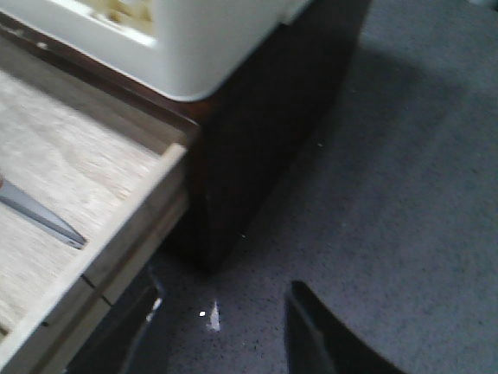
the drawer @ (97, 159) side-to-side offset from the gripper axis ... 8.5 cm to the left
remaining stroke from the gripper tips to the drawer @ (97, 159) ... 18.4 cm
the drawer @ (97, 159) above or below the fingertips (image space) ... above
